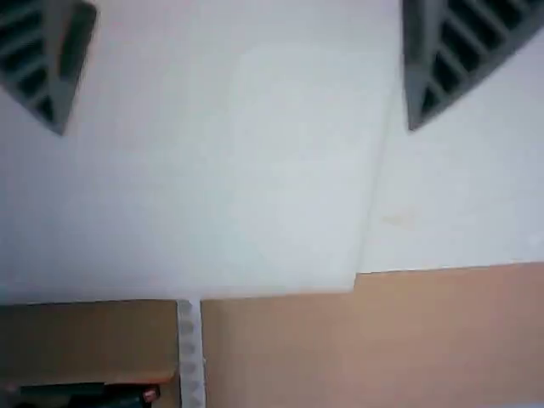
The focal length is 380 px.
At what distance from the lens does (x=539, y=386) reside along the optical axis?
8.54 inches
